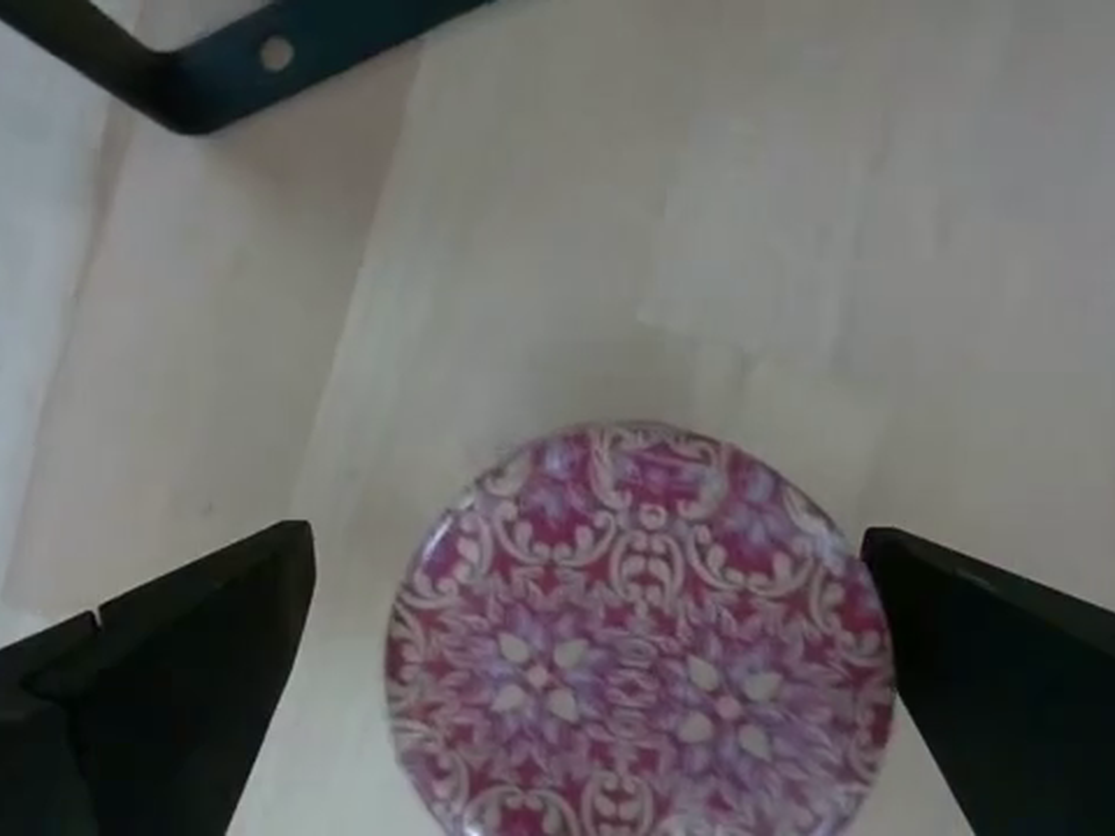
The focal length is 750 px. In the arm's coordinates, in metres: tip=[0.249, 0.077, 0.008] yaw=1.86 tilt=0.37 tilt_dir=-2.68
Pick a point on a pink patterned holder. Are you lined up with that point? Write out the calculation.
Pink patterned holder: at (642, 662)
Going straight down, the gripper lands at: (582, 556)
Gap right in the image ≈ 0.007 m
Gap up in the image ≈ -0.009 m
Image right, in the arm's axes = (cos(yaw), sin(yaw)) = (cos(1.86), sin(1.86)) = (-0.285, 0.958)
Image up, in the arm's axes = (-sin(yaw), cos(yaw)) = (-0.958, -0.285)
Move = gap right · image right + gap up · image up = 0.007 · (-0.285, 0.958) + (-0.009) · (-0.958, -0.285) = (0.007, 0.009) m
New position = tip + move = (0.249, 0.077) + (0.007, 0.009) = (0.256, 0.086) m
Length of the move = √(0.007² + 0.009²) = 0.011 m
Lined up (within 0.02 m)? 0.011 < 0.02, so yes
